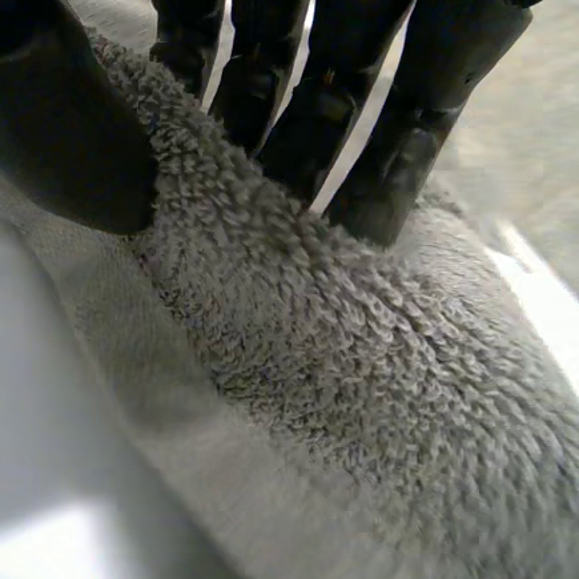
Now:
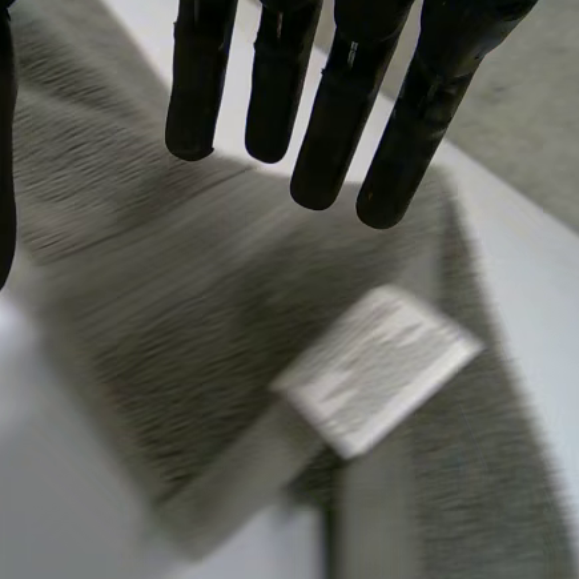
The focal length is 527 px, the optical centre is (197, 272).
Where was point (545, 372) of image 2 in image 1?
out of view
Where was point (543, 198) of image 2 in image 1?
out of view
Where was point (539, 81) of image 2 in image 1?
out of view
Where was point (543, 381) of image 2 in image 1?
out of view
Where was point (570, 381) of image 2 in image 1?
out of view
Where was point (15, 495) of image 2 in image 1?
out of view
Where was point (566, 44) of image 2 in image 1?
out of view
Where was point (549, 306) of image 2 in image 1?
out of view
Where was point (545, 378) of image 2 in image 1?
out of view
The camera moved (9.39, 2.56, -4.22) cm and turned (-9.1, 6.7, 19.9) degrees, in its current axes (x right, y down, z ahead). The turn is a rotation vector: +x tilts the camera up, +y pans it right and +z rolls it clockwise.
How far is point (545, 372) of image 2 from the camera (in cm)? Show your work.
Match in image 1: out of view, so can't triangulate
Estimated depth ≈ 32.5 cm
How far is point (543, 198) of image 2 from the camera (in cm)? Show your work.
Match in image 1: out of view, so can't triangulate
Estimated depth ≈ 61.7 cm
